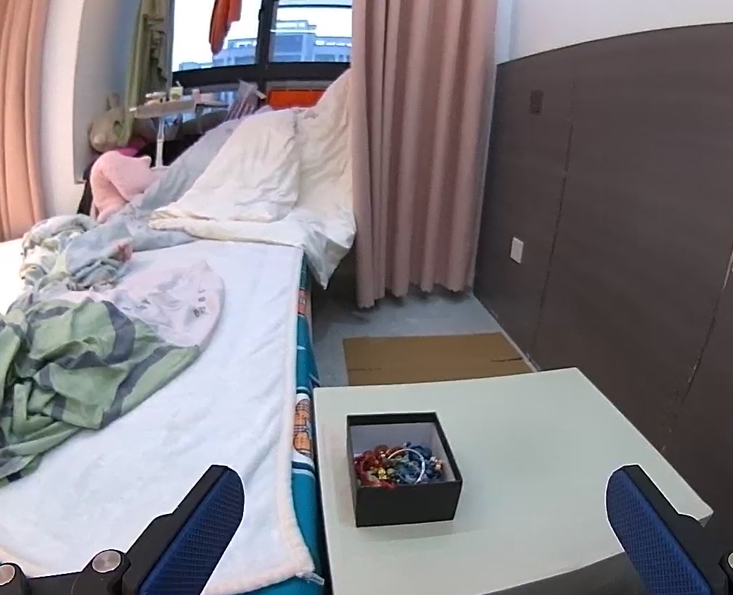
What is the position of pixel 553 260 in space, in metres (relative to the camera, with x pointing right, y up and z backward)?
(0.648, 0.138, -1.414)

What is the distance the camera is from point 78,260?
0.96m

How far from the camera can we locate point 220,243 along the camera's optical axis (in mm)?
1384

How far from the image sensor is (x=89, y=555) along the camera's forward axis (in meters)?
0.32

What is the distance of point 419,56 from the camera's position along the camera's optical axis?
1.64 meters

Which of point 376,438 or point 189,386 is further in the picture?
point 189,386

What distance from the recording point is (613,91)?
101.1 cm

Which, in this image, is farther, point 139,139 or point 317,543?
point 139,139

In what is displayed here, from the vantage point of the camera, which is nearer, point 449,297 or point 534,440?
point 534,440

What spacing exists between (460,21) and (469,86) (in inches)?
12.74

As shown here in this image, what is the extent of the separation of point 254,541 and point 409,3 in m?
1.95

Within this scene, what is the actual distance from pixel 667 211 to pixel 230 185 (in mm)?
1579

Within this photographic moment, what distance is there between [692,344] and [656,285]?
190 millimetres

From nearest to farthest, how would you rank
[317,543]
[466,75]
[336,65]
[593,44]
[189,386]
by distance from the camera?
[317,543] < [189,386] < [593,44] < [466,75] < [336,65]

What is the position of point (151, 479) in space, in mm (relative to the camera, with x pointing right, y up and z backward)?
(-258, -202, -432)

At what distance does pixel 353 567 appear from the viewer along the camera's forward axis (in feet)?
1.12

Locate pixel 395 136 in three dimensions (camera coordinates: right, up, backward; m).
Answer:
(0.108, 0.693, -1.775)

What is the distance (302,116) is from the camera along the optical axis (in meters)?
2.11

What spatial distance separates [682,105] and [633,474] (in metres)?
1.07

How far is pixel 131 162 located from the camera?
173.2cm

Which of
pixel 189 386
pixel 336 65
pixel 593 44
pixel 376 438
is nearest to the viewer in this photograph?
pixel 376 438

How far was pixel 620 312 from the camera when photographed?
104.0 centimetres

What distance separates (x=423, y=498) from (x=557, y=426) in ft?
0.86
